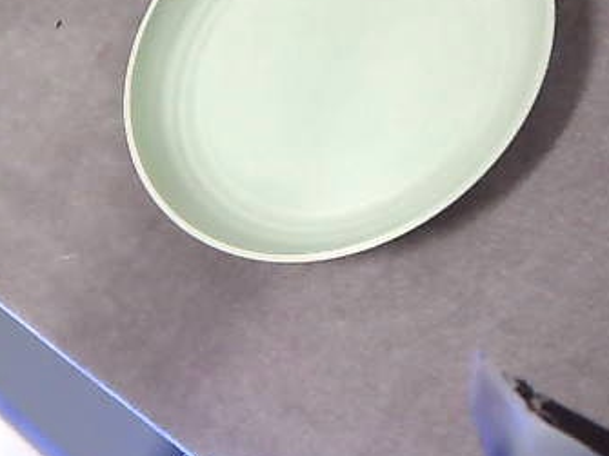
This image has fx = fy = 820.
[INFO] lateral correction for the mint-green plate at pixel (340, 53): right
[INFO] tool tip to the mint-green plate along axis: 27.7 cm
